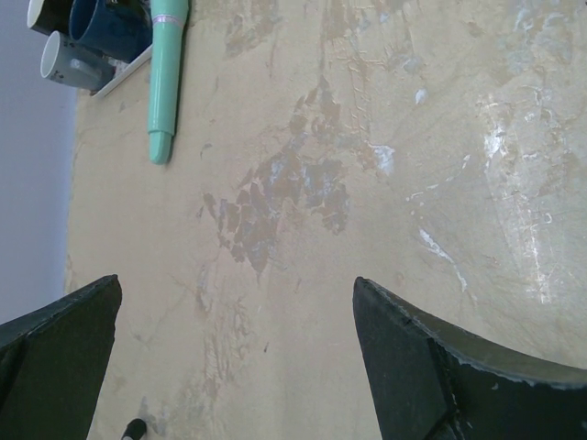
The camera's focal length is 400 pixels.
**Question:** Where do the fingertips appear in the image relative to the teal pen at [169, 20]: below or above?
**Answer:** The fingertips appear below the teal pen at [169, 20] in the image.

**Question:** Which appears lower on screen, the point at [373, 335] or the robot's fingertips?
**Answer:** In the picture, the point at [373, 335] appears lower than the robot's fingertips.

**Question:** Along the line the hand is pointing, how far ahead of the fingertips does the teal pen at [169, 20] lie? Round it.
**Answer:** Close to 41 cm.

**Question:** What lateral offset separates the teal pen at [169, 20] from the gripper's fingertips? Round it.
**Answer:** Looks like 10 cm to the left.

